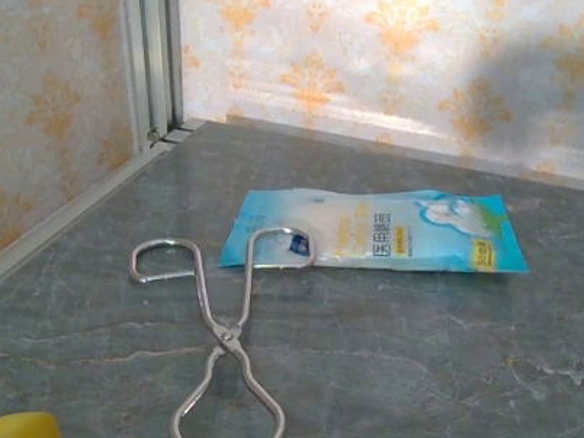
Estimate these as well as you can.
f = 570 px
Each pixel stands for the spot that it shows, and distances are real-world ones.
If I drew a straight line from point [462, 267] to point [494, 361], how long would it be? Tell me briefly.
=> I get 6 cm.
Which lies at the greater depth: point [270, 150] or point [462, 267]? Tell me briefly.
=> Point [270, 150] is the farther one.
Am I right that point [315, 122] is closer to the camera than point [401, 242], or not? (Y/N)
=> N.
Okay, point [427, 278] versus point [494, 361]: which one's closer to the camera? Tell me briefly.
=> Looks like point [494, 361].
